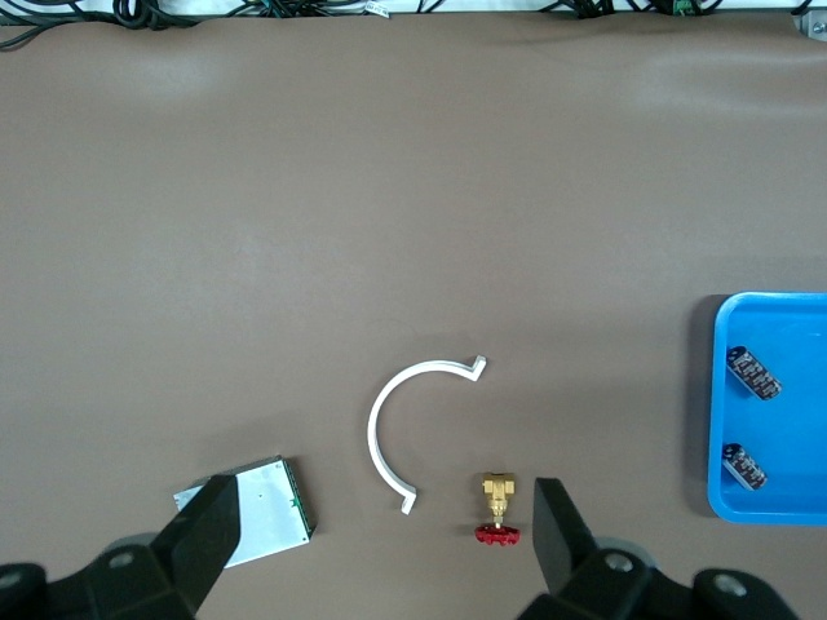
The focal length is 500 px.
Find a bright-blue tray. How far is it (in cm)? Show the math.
Position in the image: (782, 326)
Opposite edges: (767, 293), (767, 523)
Size in the image = 523 − 293 = 230 px
Actual size ≈ 25.9 cm
Distance from the camera = focal length × actual size ÷ size in the image = 500 × 25.9 ÷ 230 = 56.3 cm
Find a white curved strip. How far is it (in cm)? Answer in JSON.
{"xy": [472, 373], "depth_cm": 56.3}
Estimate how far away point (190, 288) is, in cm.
58.7
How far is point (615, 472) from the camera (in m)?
0.591
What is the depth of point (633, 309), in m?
0.585
